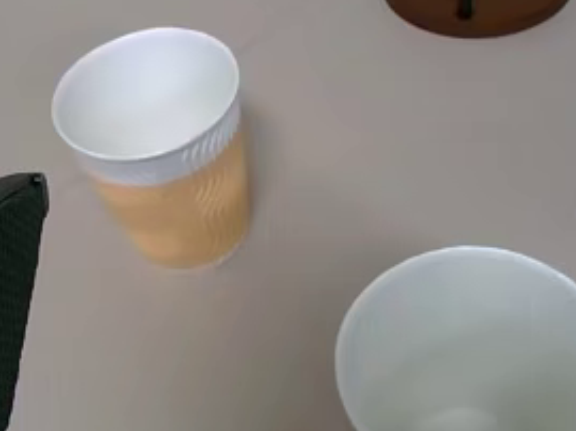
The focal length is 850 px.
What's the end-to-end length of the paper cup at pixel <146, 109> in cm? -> Around 9.7cm long.
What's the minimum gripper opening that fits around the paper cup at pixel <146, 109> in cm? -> 6.5cm
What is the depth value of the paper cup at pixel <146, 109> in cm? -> Maybe 35.0cm.
